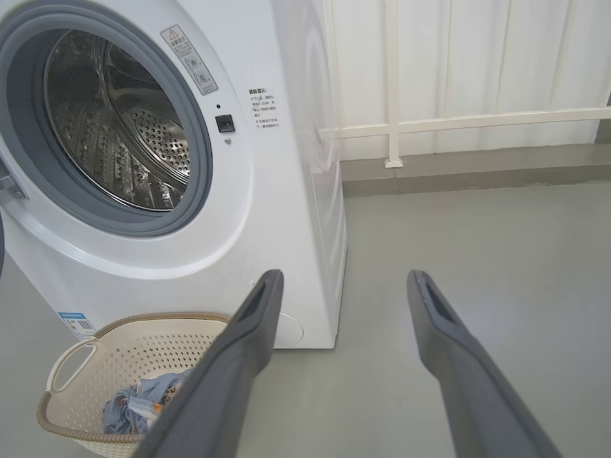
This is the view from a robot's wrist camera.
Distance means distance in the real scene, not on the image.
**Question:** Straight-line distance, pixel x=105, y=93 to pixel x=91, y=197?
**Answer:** 0.227 metres

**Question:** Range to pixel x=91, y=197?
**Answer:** 0.556 metres

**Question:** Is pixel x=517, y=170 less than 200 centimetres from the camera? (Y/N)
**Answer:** Y

